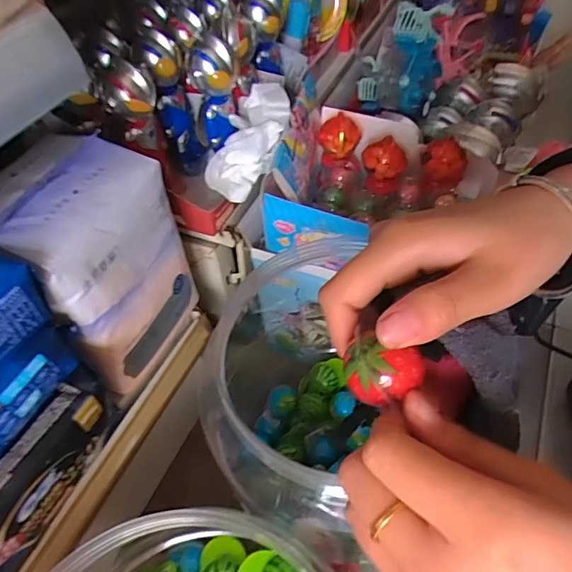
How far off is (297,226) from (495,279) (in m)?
0.26

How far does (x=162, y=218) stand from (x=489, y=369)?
10.96 inches

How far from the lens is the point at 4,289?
258 mm

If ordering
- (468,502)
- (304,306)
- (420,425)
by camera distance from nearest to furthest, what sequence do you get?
1. (468,502)
2. (420,425)
3. (304,306)

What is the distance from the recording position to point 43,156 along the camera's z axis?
13.70 inches

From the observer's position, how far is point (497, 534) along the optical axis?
0.13 m

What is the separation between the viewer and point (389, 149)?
0.43 meters

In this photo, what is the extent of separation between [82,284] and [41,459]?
4.50 inches

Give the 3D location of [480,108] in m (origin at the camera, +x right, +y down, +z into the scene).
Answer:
(0.261, -0.238, 0.620)

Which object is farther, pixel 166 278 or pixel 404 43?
pixel 404 43

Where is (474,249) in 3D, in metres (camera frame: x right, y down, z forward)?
(0.075, -0.014, 0.183)

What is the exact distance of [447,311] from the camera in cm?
16.8

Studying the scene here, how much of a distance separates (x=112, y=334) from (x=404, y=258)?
252 millimetres

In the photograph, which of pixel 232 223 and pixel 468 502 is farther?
pixel 232 223

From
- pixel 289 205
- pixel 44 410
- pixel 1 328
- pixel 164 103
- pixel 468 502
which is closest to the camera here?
pixel 468 502

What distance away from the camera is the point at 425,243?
7.34 inches

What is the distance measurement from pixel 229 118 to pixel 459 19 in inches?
18.39

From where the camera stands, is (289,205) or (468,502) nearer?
(468,502)

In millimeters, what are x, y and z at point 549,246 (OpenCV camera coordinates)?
(109, -16, 190)

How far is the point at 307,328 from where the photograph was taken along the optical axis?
542 millimetres

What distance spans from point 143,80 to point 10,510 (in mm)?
331

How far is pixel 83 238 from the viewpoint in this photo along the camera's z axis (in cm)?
30.2

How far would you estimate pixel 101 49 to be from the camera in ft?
1.45
